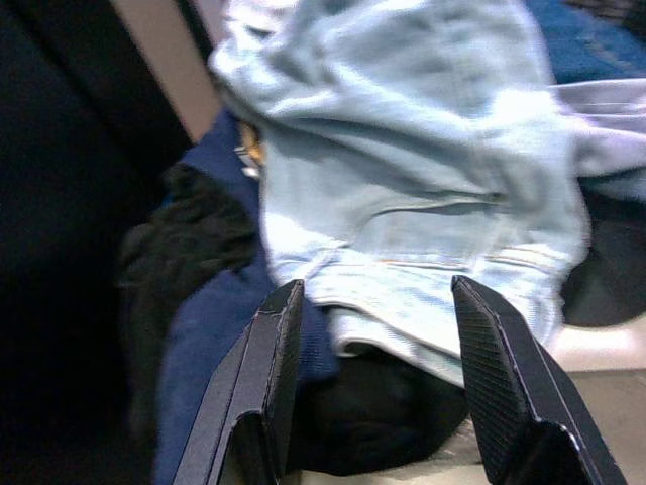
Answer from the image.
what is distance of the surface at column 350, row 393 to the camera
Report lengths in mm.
Approximately 186 millimetres
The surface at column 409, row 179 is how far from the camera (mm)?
Approximately 231 millimetres
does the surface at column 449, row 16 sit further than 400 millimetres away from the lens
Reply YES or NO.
NO
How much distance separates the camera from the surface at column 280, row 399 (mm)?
Approximately 78 millimetres
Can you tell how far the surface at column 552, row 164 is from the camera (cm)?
Approximately 18.3 centimetres
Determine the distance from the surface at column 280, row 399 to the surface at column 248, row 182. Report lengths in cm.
Approximately 26.1 centimetres
